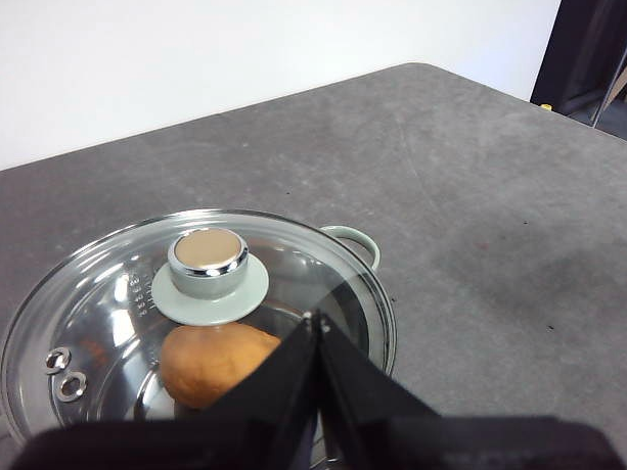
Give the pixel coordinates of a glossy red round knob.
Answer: no glossy red round knob in view
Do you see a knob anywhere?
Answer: yes
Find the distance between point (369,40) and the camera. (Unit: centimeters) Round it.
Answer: roughly 99cm
